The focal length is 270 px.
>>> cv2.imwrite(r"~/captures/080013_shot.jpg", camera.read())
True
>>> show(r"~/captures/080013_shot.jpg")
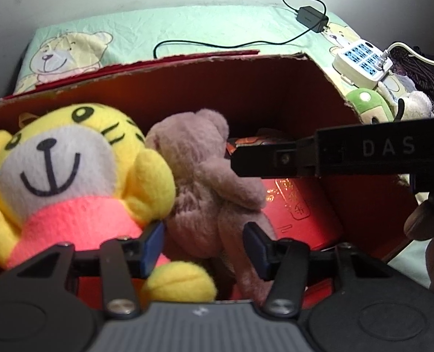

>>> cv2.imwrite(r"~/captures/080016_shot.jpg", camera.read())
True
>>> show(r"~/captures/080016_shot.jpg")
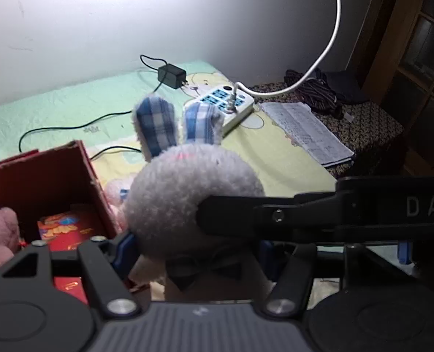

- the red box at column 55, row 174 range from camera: 28.7 centimeters
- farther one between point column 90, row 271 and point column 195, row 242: point column 195, row 242
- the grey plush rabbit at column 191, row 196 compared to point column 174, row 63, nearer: the grey plush rabbit at column 191, row 196
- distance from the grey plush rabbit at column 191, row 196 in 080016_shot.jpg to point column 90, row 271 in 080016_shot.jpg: 5.2 centimeters
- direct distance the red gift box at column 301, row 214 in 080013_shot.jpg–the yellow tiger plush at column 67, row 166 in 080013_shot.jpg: 19.3 centimeters
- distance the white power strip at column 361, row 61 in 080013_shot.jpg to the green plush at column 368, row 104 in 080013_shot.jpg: 21.5 centimeters
